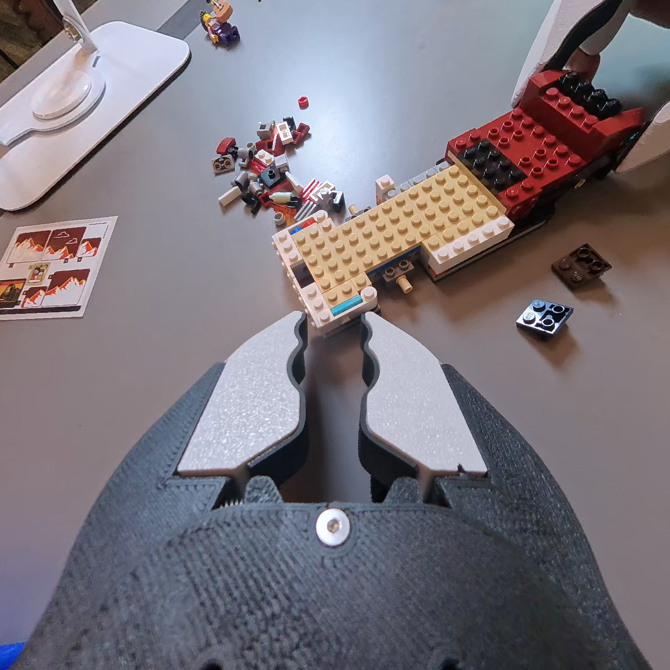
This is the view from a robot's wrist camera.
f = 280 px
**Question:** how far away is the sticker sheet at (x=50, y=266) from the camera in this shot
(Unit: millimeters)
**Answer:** about 211 mm

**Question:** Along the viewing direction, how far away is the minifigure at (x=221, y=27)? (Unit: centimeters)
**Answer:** about 26.0 cm

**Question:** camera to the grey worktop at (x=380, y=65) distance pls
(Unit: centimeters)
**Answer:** about 21.6 cm

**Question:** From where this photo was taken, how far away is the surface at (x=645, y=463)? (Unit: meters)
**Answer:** about 0.112 m

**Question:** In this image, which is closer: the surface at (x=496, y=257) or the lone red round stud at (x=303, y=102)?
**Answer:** the surface at (x=496, y=257)

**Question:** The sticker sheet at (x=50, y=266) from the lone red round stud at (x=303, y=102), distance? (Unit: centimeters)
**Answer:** about 22.7 cm

